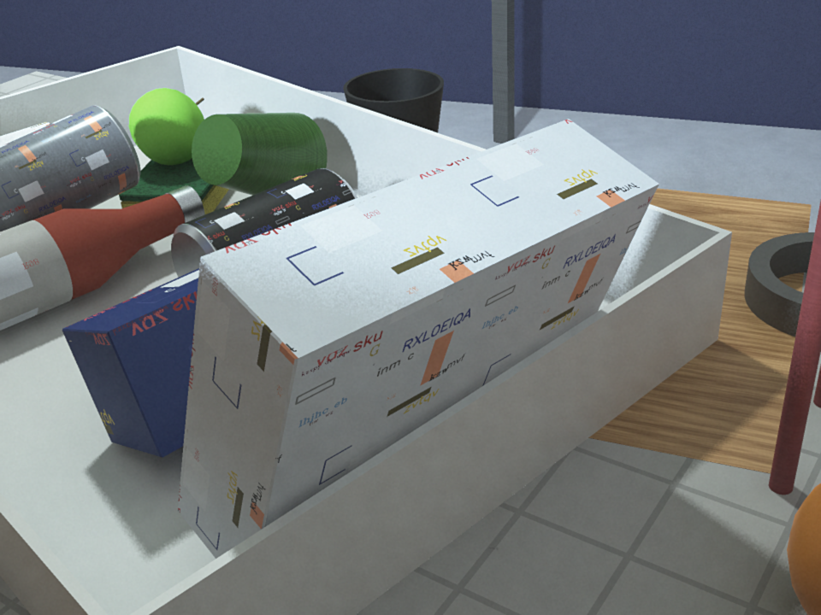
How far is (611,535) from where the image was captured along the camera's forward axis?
46.7 cm

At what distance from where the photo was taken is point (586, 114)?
3110 mm

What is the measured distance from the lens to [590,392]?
513mm

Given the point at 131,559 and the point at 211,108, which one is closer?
the point at 131,559

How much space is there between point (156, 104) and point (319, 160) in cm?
13.8

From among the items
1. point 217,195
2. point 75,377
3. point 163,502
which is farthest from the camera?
point 217,195

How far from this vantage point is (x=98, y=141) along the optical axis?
2.272 feet

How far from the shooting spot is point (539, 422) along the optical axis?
0.487 m

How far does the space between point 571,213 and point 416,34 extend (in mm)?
2922

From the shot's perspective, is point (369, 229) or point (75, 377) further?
point (75, 377)

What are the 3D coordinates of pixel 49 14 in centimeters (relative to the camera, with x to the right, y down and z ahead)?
(-137.7, -112.0, 370.4)

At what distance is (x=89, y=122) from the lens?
2.285 feet

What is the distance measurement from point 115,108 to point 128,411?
19.73 inches

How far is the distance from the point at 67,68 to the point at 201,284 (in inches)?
149.61

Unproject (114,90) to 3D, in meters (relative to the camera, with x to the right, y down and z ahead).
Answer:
(-0.277, -0.203, 0.909)

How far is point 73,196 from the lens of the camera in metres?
0.688

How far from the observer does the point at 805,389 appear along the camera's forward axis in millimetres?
449

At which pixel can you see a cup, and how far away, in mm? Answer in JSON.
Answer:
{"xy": [256, 149], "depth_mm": 715}
